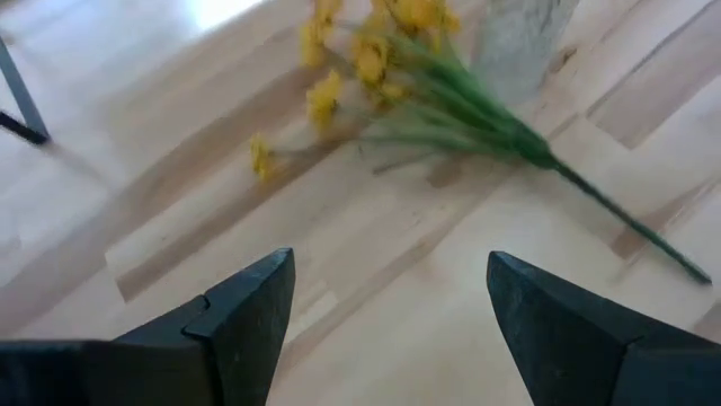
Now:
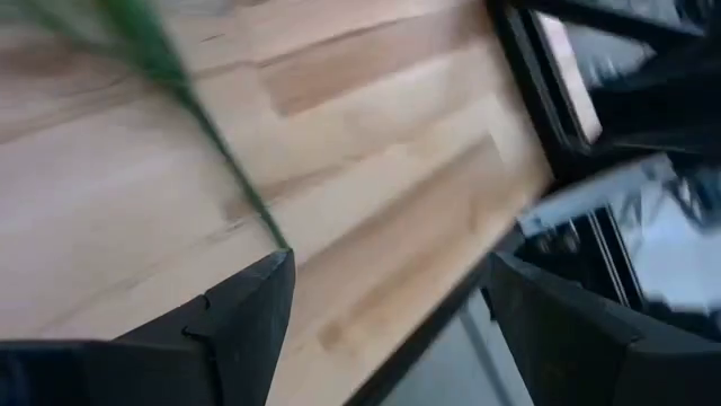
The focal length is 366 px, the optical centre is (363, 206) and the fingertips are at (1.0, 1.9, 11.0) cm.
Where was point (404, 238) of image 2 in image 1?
out of view
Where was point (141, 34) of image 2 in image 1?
[498, 126]
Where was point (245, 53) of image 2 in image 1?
[571, 109]
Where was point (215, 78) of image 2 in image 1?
[559, 137]
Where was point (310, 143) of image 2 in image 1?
[672, 162]
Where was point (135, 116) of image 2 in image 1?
[513, 189]
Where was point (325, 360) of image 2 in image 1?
out of view
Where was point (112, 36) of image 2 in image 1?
[473, 138]
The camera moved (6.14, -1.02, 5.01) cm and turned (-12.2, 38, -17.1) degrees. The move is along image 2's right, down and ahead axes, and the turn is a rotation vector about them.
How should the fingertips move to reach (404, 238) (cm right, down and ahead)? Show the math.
In image 1: out of view, so can't triangulate
Depth: about 28.3 cm
Right of the camera = (x - centre x) * depth / focal length = (404 - 363) * 28.3 / 366 = 3.2 cm
Down from the camera = (y - centre y) * depth / focal length = (238 - 206) * 28.3 / 366 = 2.5 cm
Offset = (right, down, depth) - fingertips = (3.2, 2.5, 28.3) - (1.0, 1.9, 11.0) = (2.2, 0.6, 17.3) cm
Between the fingers? no
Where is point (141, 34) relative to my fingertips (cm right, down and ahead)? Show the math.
In image 1: (498, 126)
Lens distortion: small
Corrected for the turn = (498, 126) rotated by (12.2, -38, 17.1) degrees = (280, 50)
Parallax in x = 280 - 141 = 139 px
Pixels from centre = 280 - 363 = -83 px
Depth = (focal length * move right - pixels from centre * move ahead) / parallax = (366 * 6.14 - (-83) * 5.01) / 139 = (2247.24 - (-415.83)) / 139 = 2663.07 / 139 = 19.2 cm
Right of the camera: about -11.8 cm
Down from the camera: about -9.2 cm
Offset = (right, down, depth) - fingertips = (-11.8, -9.2, 19.2) - (1.0, 1.9, 11.0) = (-12.8, -11.1, 8.2) cm
Between the fingers? no
